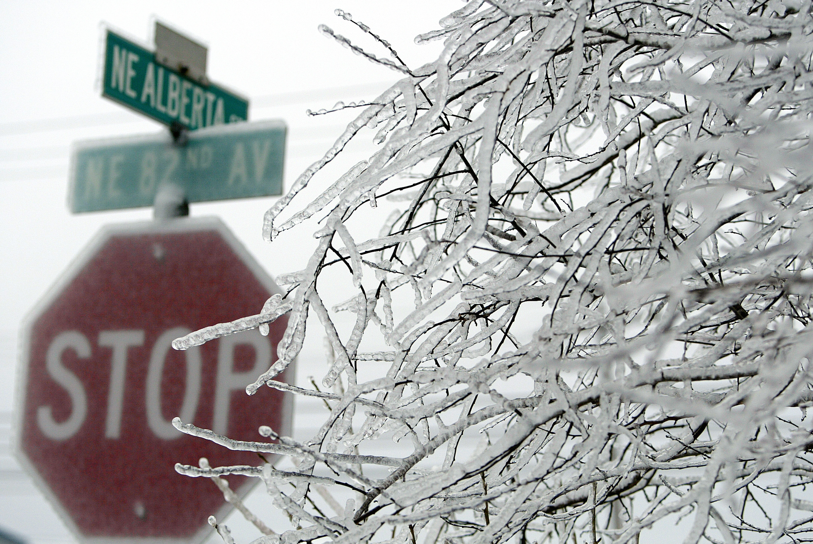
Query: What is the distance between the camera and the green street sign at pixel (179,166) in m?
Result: approx. 2.92 m
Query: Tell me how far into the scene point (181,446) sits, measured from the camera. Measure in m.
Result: approx. 2.57 m
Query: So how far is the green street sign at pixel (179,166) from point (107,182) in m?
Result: approx. 0.21 m
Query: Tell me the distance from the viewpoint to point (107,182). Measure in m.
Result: approx. 3.00 m
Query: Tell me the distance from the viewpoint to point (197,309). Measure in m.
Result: approx. 2.66 m
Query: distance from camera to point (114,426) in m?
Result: approx. 2.65 m
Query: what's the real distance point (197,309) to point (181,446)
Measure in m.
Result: approx. 0.30 m
